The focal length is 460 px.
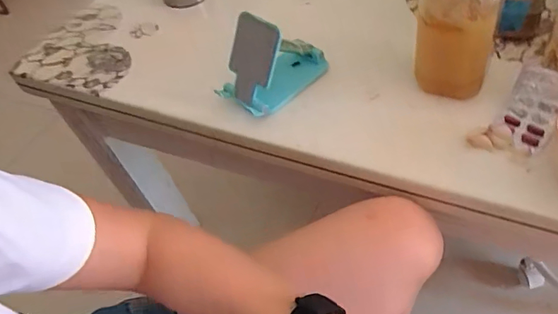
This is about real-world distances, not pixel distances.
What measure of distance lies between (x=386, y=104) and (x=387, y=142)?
0.188 feet

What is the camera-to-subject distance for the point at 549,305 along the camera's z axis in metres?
0.778

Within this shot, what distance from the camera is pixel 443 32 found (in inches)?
17.75

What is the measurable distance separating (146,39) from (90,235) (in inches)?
16.92

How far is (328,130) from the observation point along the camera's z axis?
1.662ft

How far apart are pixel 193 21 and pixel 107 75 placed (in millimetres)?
145

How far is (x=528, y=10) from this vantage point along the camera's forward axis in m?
0.532

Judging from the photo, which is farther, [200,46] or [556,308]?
[556,308]

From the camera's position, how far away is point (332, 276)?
1.288 ft

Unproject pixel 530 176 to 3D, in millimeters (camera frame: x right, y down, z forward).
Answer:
(245, 19, 419)

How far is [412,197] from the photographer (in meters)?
0.459

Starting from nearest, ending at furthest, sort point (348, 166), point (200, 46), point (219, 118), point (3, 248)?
point (3, 248) < point (348, 166) < point (219, 118) < point (200, 46)

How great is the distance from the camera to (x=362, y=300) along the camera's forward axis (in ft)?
1.257

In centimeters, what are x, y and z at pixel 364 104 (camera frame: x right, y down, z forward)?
(9.9, -6.0, 52.4)

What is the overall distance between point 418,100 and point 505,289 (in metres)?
0.520

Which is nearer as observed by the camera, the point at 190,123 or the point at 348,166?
the point at 348,166

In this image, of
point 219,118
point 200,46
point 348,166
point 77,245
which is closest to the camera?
point 77,245

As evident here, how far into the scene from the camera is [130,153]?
0.801m

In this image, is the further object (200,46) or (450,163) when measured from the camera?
(200,46)

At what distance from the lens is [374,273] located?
0.390 m

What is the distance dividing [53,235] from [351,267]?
0.743 ft

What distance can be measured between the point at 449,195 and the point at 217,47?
0.353 meters

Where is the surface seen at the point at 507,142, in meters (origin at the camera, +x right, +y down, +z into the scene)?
(0.233, -0.016, 0.444)
